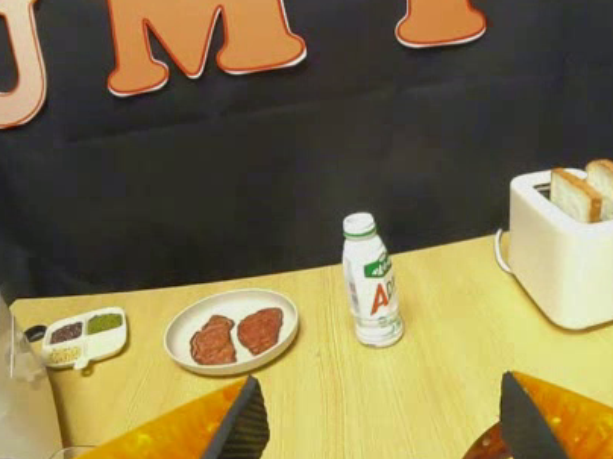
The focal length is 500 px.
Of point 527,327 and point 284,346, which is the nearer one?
point 527,327

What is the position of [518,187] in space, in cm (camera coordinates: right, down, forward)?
(29.0, -6.2, 61.9)

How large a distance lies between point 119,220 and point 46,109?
29.5cm

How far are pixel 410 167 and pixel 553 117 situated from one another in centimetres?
29.9

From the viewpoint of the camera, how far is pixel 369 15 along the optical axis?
74.2 centimetres

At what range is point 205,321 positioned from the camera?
2.478 feet

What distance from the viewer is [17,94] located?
0.825m

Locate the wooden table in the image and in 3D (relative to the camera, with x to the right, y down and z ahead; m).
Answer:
(431, 371), at (0.144, 0.198, 0.549)

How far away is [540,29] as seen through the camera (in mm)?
730

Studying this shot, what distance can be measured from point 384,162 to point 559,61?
399 millimetres

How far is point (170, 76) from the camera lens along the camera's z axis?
2.641ft

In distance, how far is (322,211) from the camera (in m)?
0.917

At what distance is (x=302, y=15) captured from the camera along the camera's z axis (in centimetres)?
74.6

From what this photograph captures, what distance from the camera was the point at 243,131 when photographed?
84.9 cm

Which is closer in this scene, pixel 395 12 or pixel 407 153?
pixel 395 12

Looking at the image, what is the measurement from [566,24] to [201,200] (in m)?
0.791

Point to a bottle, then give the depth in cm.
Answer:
[369, 277], 57.8 cm

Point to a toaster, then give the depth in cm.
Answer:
(578, 246), 47.7 cm

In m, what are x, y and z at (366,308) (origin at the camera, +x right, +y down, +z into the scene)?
(0.073, 0.113, 0.600)

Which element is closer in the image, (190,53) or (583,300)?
(583,300)
